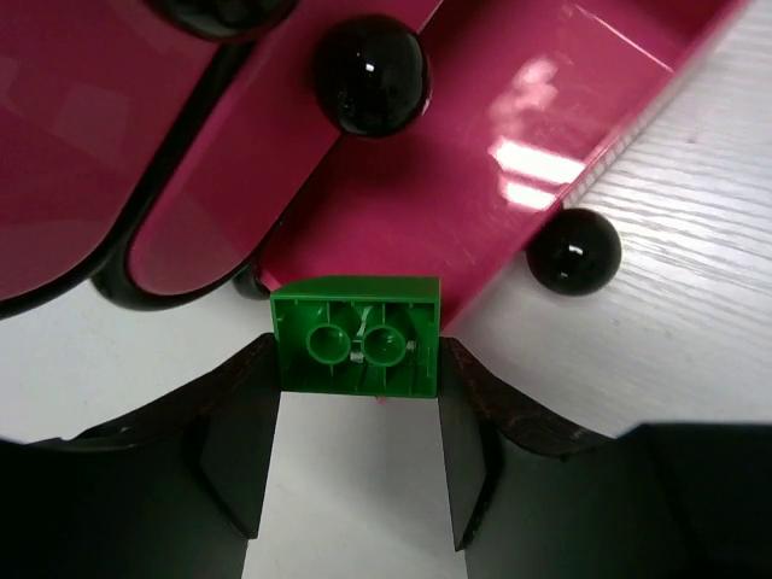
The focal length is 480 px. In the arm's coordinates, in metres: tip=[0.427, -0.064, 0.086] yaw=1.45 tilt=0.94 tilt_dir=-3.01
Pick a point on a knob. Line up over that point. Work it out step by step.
Knob: at (370, 66)
Spot straight below the gripper: (359, 347)
Offset right in the picture ≈ 0.017 m
Offset up in the picture ≈ 0.071 m
Picture right, in the arm's axes = (cos(yaw), sin(yaw)) = (cos(1.45), sin(1.45)) = (0.121, 0.993)
Picture up, in the arm's axes = (-sin(yaw), cos(yaw)) = (-0.993, 0.121)
Move = offset right × picture right + offset up × picture up = 0.017 × (0.121, 0.993) + 0.071 × (-0.993, 0.121) = (-0.068, 0.025) m
Goal = tip + move = (0.427, -0.064) + (-0.068, 0.025) = (0.359, -0.039) m
Length of the move = √((-0.068)² + 0.025²) = 0.072 m
Lined up already (within 0.02 m)? 0.072 ≥ 0.02, so no
